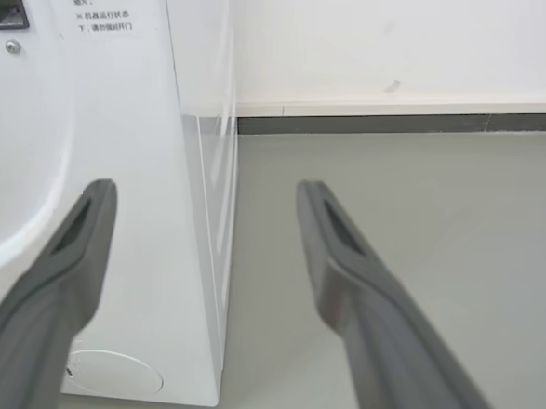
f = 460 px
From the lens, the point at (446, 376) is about 73 millimeters away.
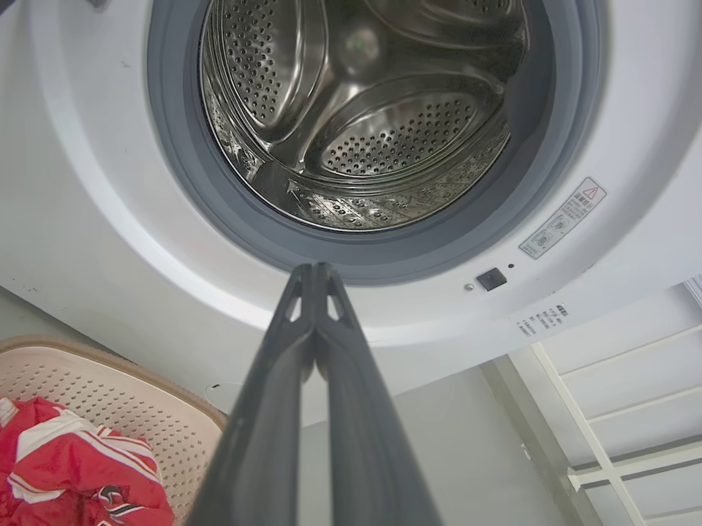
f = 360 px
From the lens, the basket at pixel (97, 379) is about 372 millimeters away.
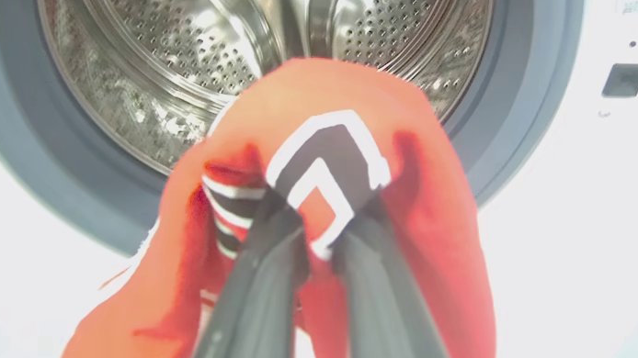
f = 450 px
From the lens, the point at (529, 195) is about 311 millimeters away.
